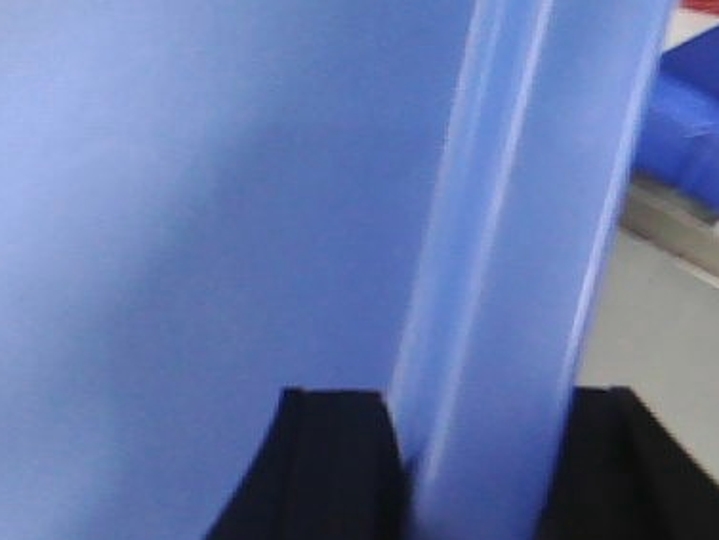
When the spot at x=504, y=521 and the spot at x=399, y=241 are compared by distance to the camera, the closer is the spot at x=504, y=521.
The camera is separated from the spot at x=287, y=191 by 15.4 cm.
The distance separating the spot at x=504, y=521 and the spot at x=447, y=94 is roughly 8.3 cm.
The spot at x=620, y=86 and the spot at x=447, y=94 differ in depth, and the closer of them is the spot at x=620, y=86.
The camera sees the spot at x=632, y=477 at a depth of 9.2 cm.
